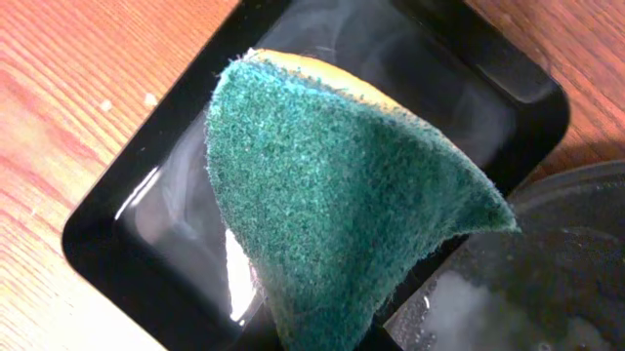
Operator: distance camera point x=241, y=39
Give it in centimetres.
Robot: 20.2 cm
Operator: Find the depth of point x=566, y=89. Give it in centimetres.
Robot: 21.0 cm
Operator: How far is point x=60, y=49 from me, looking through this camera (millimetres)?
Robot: 227 mm
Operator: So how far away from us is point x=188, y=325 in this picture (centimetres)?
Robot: 21.7 cm
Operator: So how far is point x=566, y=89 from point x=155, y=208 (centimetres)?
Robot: 29.6 cm
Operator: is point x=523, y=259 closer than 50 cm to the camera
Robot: Yes
